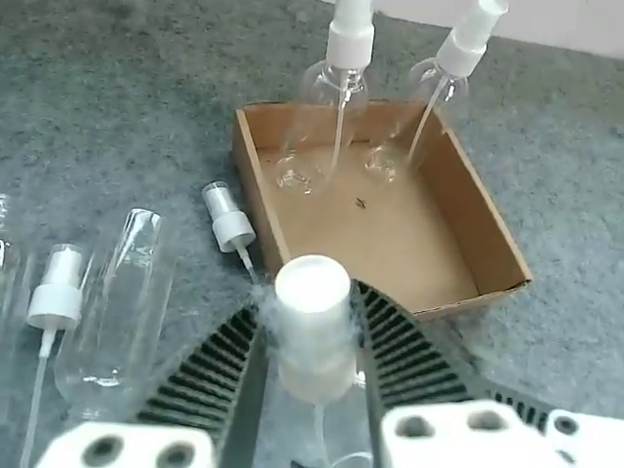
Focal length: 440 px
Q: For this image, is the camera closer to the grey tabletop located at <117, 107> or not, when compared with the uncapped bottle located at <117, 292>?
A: nope
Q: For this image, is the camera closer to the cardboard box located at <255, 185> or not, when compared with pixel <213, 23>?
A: yep
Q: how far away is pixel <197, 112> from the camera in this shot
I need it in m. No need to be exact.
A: 0.30 metres.
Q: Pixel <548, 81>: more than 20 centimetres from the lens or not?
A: yep
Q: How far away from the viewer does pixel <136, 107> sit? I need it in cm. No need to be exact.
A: 29 centimetres or so.
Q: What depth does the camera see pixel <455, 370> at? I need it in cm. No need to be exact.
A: The camera is 9 centimetres from pixel <455, 370>.
